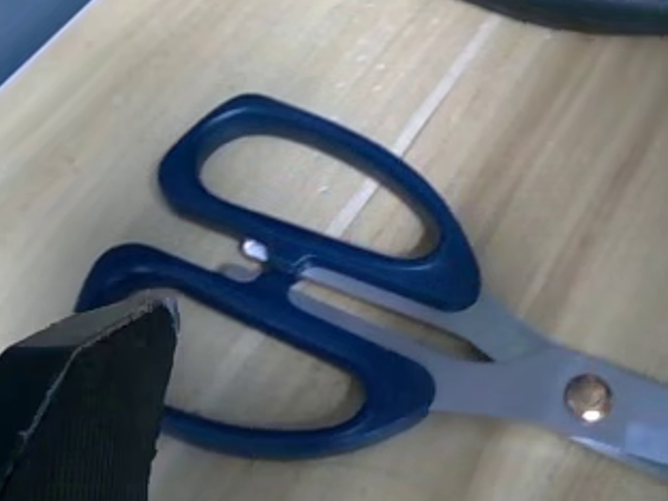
Which is closer: the surface at 429,225, the surface at 95,11? the surface at 429,225
Along the optical axis, what's the offset from the surface at 574,343 to the surface at 7,187? approx. 0.029m
For this image, determine the depth of the surface at 219,452. approx. 0.175m
Give me the depth of the surface at 572,28. approx. 0.216m
